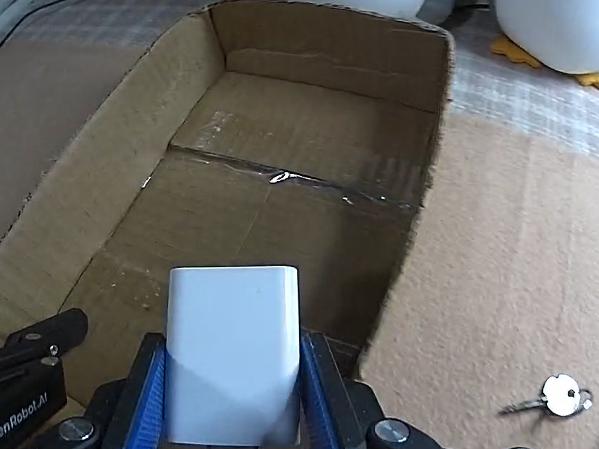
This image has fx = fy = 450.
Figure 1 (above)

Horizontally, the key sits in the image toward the right.
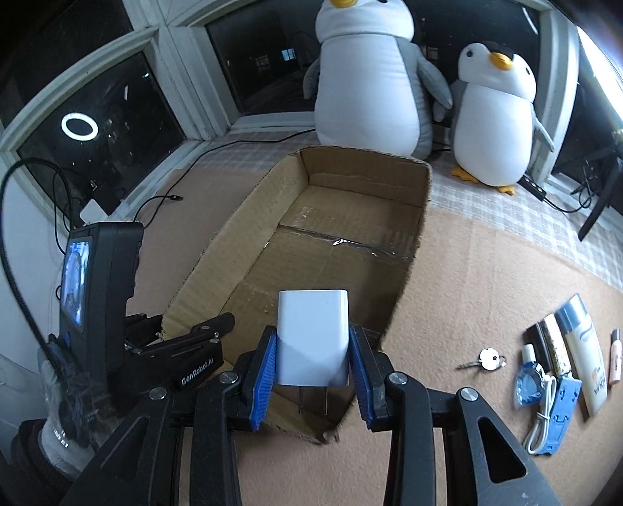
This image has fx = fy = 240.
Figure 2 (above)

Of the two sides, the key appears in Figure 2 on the right.
